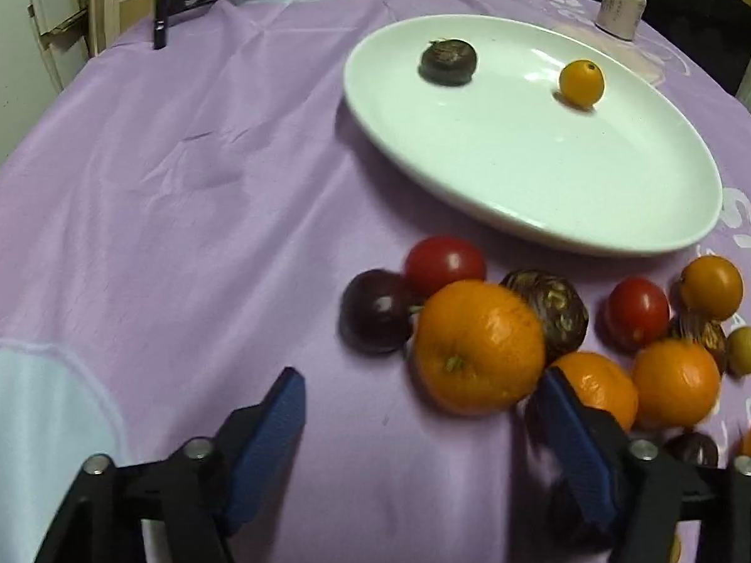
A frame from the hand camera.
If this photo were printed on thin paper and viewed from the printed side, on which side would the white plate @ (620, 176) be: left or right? right
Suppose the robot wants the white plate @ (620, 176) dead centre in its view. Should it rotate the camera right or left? right
